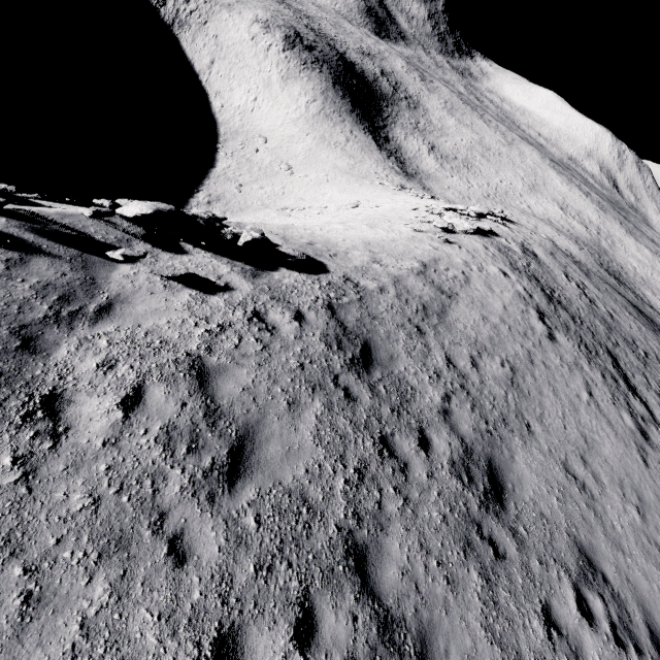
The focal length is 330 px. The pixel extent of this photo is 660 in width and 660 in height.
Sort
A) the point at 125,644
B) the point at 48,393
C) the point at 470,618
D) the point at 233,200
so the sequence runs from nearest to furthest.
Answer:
the point at 125,644
the point at 48,393
the point at 470,618
the point at 233,200

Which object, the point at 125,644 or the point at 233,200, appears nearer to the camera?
the point at 125,644

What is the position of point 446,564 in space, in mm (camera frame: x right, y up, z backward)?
(2037, -4118, -5793)

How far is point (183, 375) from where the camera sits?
5953 millimetres

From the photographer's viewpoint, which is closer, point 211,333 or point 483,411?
point 211,333

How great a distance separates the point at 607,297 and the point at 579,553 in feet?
75.0

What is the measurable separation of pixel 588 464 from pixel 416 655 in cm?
790

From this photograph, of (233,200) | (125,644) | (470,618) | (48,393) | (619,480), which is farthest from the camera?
(233,200)

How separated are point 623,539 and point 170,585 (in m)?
10.3

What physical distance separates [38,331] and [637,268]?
10014 cm

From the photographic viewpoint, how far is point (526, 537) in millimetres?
6922

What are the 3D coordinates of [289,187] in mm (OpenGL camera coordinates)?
(-6172, 21641, -50000)

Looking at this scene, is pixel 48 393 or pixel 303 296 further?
pixel 303 296

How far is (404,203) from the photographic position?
37.0m

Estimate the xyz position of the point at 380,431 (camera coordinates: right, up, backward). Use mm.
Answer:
(1067, -2167, -7039)

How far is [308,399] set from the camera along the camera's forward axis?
6.79 metres

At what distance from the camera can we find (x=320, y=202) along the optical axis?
44500mm

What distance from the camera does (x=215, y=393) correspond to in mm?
5980

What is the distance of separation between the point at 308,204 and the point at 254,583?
44.4 metres

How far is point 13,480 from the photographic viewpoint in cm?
409

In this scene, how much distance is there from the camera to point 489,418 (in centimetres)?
893

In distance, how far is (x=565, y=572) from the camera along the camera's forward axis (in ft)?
22.3

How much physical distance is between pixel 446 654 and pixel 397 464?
9.10ft
